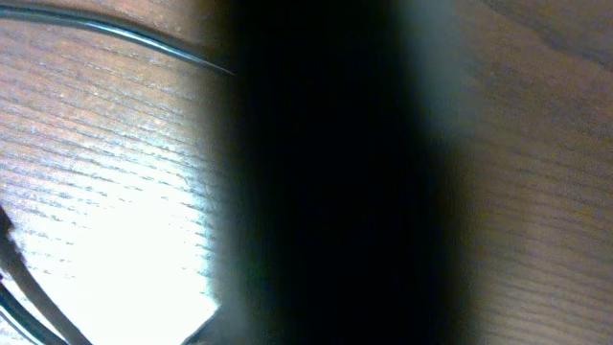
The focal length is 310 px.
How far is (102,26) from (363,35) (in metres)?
0.073

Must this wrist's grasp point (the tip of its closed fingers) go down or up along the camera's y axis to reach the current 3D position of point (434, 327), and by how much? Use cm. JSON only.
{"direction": "down", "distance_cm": 1.8}

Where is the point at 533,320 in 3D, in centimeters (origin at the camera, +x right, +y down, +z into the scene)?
(8.1, 5.3, 10.9)

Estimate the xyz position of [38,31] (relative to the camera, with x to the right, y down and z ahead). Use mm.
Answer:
(-71, -38, 83)

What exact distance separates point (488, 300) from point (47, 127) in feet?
0.485

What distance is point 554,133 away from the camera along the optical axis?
0.101 metres

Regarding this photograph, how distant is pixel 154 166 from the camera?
3.55 inches

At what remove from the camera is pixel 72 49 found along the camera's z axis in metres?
0.084

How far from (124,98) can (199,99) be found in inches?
0.81

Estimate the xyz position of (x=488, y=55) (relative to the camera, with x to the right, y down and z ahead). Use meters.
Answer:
(0.058, -0.036, 0.096)

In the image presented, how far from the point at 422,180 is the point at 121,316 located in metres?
0.103

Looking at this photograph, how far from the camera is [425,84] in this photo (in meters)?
0.095

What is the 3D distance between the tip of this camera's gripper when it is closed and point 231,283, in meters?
0.022

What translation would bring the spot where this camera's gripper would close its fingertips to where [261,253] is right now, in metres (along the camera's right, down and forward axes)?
(-0.013, -0.009, 0.001)

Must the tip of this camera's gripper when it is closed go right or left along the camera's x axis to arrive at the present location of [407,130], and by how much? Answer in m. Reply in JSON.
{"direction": "right", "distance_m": 0.032}

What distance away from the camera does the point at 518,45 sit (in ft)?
0.316

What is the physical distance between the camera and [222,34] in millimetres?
88

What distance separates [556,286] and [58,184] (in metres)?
0.164

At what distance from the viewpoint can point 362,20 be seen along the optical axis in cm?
9.1

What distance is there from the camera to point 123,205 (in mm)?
90

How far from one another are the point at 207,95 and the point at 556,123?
4.37 inches

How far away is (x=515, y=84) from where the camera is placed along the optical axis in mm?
98
